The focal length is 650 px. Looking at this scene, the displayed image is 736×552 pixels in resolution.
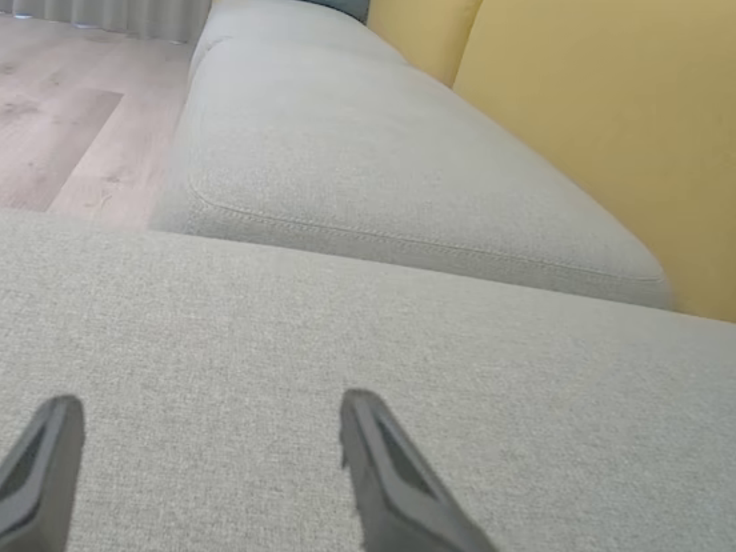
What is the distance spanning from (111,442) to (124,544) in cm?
5.2

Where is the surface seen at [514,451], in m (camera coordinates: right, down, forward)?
(0.066, 0.081, 0.315)

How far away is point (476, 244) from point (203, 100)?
0.52 m

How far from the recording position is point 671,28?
0.98 meters

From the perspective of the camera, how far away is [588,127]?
43.55 inches

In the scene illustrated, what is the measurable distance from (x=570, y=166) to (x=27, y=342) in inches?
38.70

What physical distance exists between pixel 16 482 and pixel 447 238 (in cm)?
64.4

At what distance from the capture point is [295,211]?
2.183ft

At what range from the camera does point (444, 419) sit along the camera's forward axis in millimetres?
323

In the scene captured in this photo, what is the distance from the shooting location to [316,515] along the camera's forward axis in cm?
24.7

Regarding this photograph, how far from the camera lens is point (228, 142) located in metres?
0.78

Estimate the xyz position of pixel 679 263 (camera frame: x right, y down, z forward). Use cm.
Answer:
(35.1, -1.0, 85.7)

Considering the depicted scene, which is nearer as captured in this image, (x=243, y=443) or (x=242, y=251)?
(x=243, y=443)

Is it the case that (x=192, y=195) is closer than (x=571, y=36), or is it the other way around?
(x=192, y=195)

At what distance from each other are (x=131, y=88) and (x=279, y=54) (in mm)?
1296

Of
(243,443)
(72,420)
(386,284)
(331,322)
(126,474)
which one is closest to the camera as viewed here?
(72,420)

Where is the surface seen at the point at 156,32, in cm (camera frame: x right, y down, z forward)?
(-113.4, -132.6, 352.7)

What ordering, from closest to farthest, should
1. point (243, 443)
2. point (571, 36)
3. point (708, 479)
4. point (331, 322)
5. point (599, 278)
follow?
point (243, 443) → point (708, 479) → point (331, 322) → point (599, 278) → point (571, 36)

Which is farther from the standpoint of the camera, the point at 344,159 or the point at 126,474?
the point at 344,159

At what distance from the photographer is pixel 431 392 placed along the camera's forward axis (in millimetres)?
342

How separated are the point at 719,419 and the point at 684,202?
536mm

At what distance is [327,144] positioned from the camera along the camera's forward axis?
2.642 ft

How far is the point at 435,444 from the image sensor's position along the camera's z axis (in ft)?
1.00
